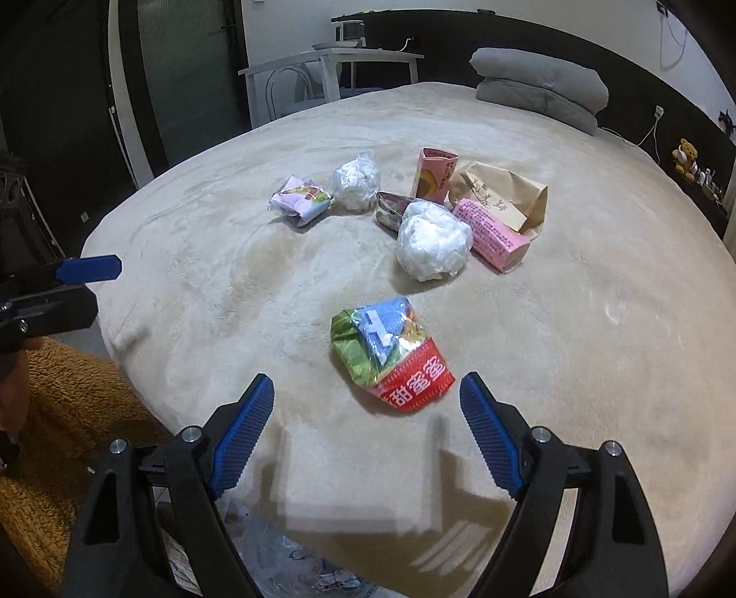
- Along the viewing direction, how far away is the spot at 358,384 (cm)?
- 15.3cm.
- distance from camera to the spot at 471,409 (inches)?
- 4.0in.
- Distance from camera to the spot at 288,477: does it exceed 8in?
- Nope.
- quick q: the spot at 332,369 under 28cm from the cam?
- Yep.
